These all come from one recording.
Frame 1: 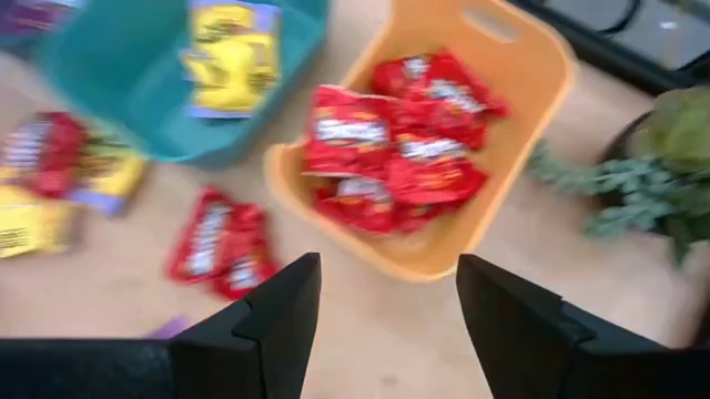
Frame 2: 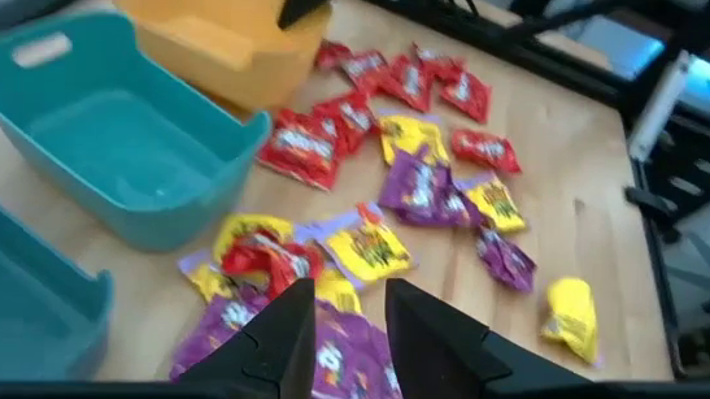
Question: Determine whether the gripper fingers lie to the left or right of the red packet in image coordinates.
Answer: left

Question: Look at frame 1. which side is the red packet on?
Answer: left

